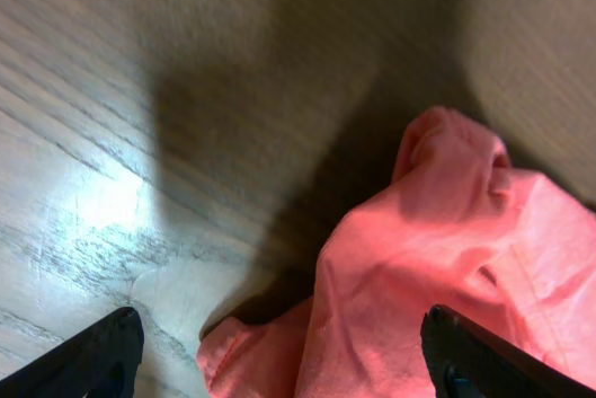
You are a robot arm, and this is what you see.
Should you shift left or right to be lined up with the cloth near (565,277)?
Right.

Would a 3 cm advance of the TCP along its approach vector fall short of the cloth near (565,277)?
Yes.

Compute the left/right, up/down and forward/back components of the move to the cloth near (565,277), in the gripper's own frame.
Right by 14.1 cm, down by 4.4 cm, forward by 7.4 cm.

